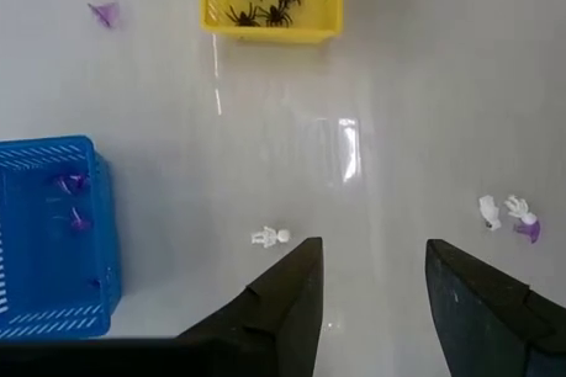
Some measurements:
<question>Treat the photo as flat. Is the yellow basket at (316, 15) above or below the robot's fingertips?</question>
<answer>above</answer>
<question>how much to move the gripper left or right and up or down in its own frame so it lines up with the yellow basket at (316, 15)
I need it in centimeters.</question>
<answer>3.4 centimeters left, then 7.9 centimeters up</answer>
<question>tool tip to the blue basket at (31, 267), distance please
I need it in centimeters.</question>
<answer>36.4 centimeters</answer>
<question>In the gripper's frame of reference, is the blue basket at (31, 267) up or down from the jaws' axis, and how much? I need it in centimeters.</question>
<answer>12.7 centimeters down</answer>
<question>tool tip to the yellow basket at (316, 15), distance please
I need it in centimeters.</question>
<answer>31.9 centimeters</answer>
